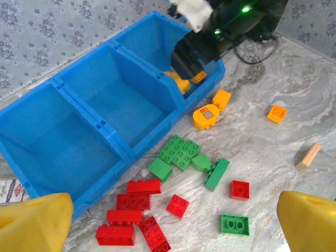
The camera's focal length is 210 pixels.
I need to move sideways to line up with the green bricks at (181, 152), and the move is 2cm to the right.
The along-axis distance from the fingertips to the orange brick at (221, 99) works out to 40cm.
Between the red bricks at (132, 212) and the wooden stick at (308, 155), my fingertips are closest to the red bricks.
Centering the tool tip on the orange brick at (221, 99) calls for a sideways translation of 11cm to the right.
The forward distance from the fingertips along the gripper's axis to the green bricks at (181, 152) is 30cm.
